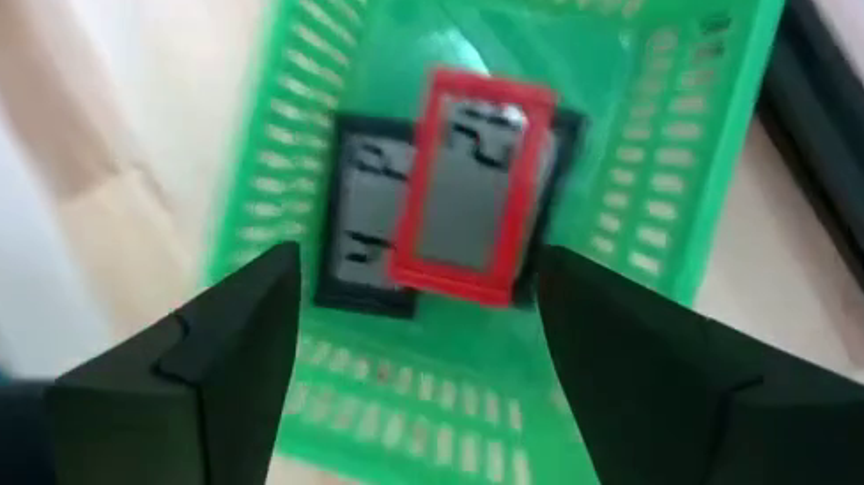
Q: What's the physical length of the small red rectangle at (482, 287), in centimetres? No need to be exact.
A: 6 centimeters
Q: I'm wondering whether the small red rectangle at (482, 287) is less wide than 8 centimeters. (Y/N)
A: Y
